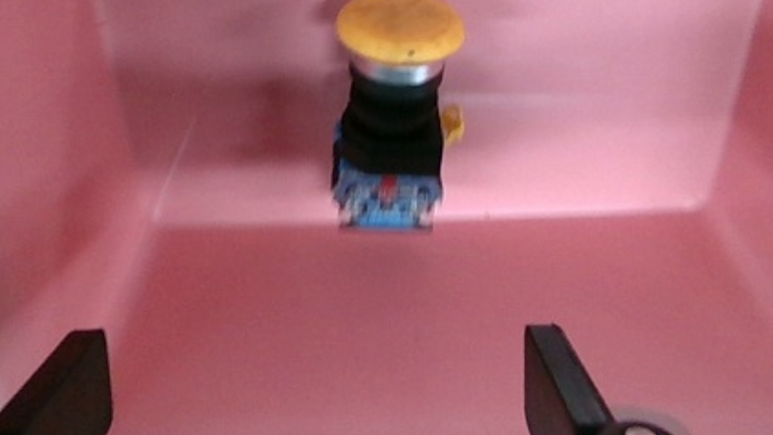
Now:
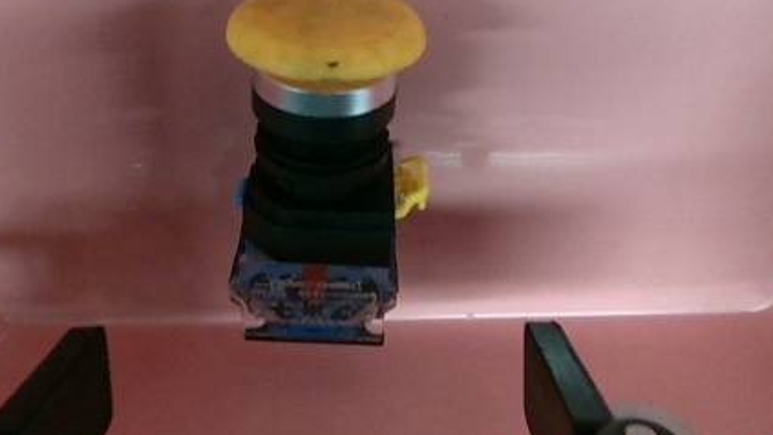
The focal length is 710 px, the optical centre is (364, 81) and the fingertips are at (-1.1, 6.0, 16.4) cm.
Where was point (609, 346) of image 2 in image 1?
[585, 236]
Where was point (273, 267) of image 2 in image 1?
[362, 177]
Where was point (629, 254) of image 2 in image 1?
[599, 169]
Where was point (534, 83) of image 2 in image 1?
[535, 53]
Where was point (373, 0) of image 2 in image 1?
[429, 4]
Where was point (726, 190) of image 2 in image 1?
[666, 126]
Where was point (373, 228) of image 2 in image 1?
[427, 153]
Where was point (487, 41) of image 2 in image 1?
[503, 26]
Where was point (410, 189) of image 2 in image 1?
[451, 127]
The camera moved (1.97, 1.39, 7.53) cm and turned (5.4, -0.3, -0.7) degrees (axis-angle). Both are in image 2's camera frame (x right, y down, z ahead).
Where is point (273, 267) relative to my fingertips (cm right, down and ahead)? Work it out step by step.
Same point in image 1: (362, 177)
Lens distortion: small
Corrected for the turn = (362, 177) rotated by (-5.4, 0.3, 0.7) degrees = (364, 246)
Parallax in x = 364 − 273 = 91 px
Pixels from centre = 364 − 364 = 0 px
Depth = (focal length × move right − pixels from centre × move ahead) ÷ parallax = (710 × 1.97 − 0 × 7.53) ÷ 91 = (1398.7 − 0) ÷ 91 = 1398.7 ÷ 91 = 15.4 cm
Right of the camera = (x − centre x) × depth ÷ focal length = (273 − 364) × 15.4 ÷ 710 = -2.0 cm
Down from the camera = (y − centre y) × depth ÷ focal length = (267 − 81) × 15.4 ÷ 710 = 4.0 cm
Offset = (right, down, depth) − fingertips = (-2.0, 4.0, 15.4) − (-1.1, 6.0, 16.4) = (-0.9, -2.0, -1.0) cm
Between the fingers? no
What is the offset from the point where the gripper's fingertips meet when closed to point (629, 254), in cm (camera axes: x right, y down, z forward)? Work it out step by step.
Same point in image 1: (599, 169)
Lens distortion: small
Corrected for the turn = (599, 169) rotated by (-5.4, 0.3, 0.7) degrees = (606, 241)
Parallax in x = 606 − 629 = -23 px
Pixels from centre = 606 − 364 = 242 px
Depth = (focal length × move right − pixels from centre × move ahead) ÷ parallax = (710 × 1.97 − 242 × 7.53) ÷ (-23) = (1398.7 − 1822.26) ÷ (-23) = -423.56 ÷ (-23) = 18.4 cm
Right of the camera = (x − centre x) × depth ÷ focal length = (629 − 364) × 18.4 ÷ 710 = 6.9 cm
Down from the camera = (y − centre y) × depth ÷ focal length = (254 − 81) × 18.4 ÷ 710 = 4.5 cm
Offset = (right, down, depth) − fingertips = (6.9, 4.5, 18.4) − (-1.1, 6.0, 16.4) = (8.0, -1.5, 2.0) cm
Between the fingers? no
